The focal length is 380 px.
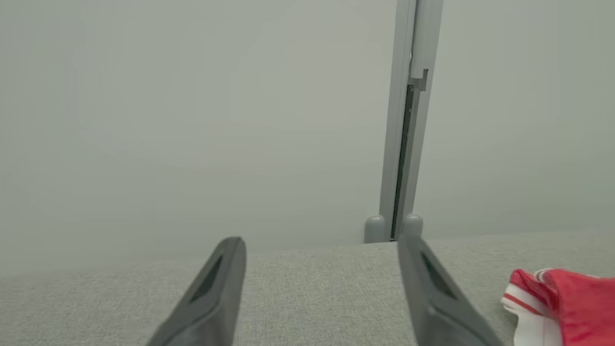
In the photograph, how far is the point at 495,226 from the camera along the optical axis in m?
0.768

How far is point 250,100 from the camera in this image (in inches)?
25.19

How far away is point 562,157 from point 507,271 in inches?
20.53

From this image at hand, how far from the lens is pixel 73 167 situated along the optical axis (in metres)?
0.649

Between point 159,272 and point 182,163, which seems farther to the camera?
point 182,163

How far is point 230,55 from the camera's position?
0.615 m

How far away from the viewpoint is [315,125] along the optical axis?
26.18 inches

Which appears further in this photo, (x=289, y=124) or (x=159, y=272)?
(x=289, y=124)

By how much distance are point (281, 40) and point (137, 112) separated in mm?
250

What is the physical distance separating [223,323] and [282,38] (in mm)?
583

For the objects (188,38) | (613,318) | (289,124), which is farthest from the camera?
(289,124)

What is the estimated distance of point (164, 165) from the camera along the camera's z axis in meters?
0.663

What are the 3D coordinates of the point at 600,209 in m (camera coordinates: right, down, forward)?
(0.634, 0.075, 0.781)

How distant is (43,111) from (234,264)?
65.8 centimetres

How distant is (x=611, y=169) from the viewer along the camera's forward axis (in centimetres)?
74.7

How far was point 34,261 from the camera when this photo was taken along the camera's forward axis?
0.698 meters

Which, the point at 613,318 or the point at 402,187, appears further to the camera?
the point at 402,187

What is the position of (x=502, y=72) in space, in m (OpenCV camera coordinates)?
(0.334, -0.172, 0.659)

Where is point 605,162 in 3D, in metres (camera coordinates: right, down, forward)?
(0.604, -0.024, 0.740)

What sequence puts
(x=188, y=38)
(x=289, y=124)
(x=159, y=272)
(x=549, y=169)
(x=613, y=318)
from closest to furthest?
(x=613, y=318), (x=159, y=272), (x=188, y=38), (x=289, y=124), (x=549, y=169)

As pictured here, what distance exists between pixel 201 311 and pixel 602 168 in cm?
91.4

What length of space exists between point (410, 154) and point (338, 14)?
268mm

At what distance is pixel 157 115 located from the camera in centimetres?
63.4
